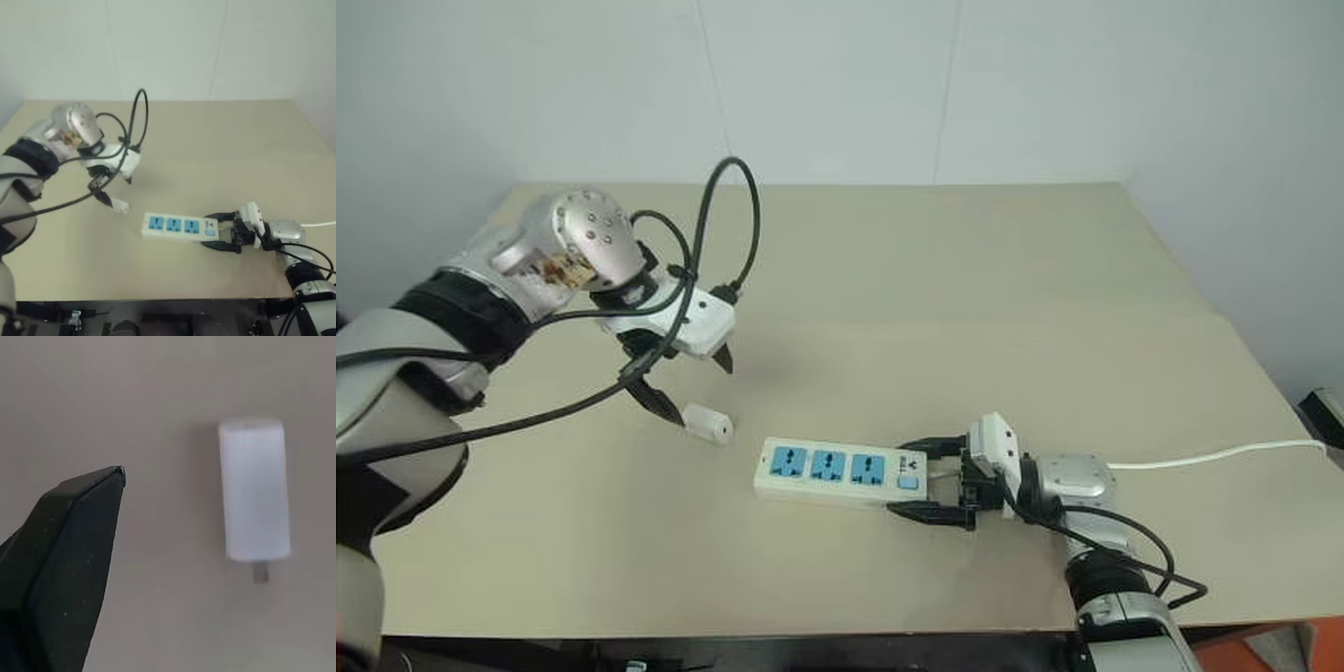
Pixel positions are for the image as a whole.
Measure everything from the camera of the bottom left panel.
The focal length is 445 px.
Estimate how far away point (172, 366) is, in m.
0.177
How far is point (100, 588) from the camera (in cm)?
8.5
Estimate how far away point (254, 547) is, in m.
0.152
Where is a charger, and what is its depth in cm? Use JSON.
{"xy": [255, 491], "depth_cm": 15.0}
